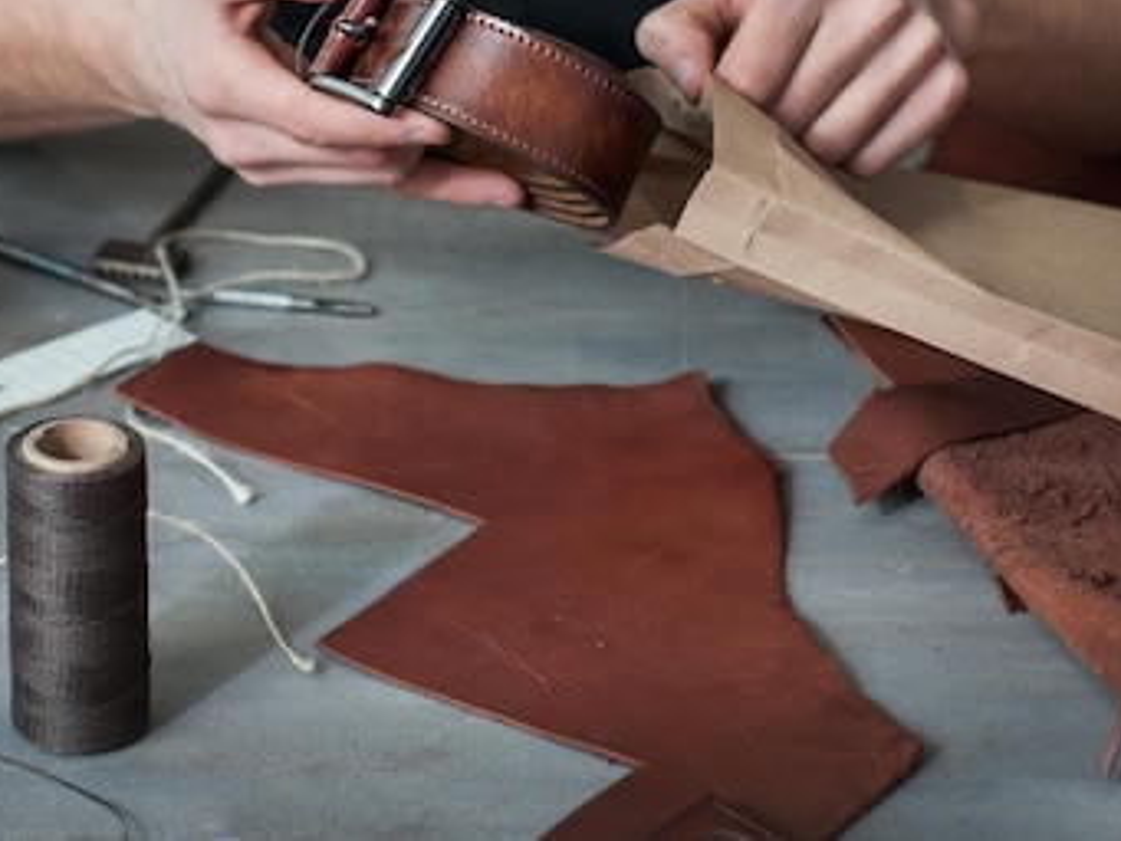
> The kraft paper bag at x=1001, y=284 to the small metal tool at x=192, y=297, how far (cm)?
About 32 centimeters apart.
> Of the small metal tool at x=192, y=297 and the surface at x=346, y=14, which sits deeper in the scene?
The small metal tool at x=192, y=297 is further away.
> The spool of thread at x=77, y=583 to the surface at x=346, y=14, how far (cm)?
Around 21 centimeters.
